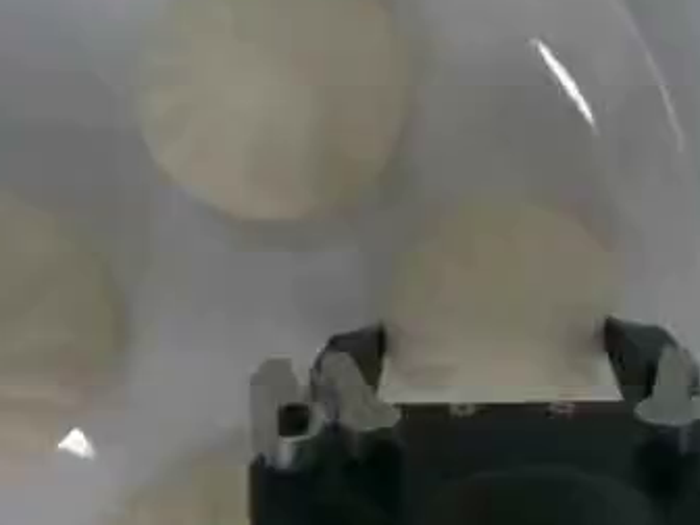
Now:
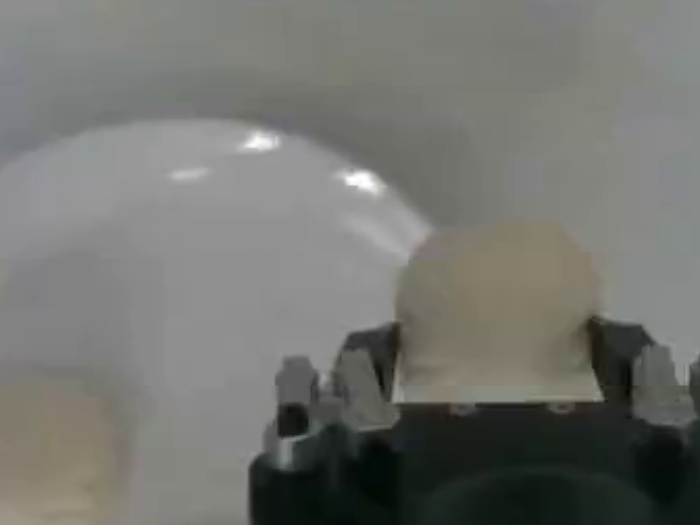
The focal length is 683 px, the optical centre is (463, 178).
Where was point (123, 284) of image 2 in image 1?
[96, 45]
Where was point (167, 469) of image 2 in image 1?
[193, 343]
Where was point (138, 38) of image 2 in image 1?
out of view
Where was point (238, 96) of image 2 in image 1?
out of view
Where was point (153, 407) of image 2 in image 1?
[161, 244]
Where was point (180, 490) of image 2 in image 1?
[215, 375]
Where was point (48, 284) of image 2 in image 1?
out of view
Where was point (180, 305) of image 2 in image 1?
[190, 81]
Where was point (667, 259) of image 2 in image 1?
out of view
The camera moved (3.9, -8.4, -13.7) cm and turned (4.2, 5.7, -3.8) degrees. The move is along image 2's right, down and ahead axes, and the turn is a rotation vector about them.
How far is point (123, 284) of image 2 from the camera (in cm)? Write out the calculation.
Same point in image 1: (96, 45)
Lens distortion: small
With the camera's turn undone = (96, 45) rotated by (-4.2, -5.7, 3.8) degrees = (18, 63)
Shift in y = 63 - 284 = -221 px
Pixels from centre = 63 - 178 = -115 px
Depth = (focal length * move down - pixels from centre * move ahead) / shift = (683 * (-8.4) - (-115) * (-13.7)) / (-221) = (-5737.2 - 1575.5) / (-221) = -7312.7 / (-221) = 33.1 cm
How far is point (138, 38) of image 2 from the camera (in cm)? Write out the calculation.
Same point in image 1: out of view, so can't triangulate
Depth: about 34.2 cm
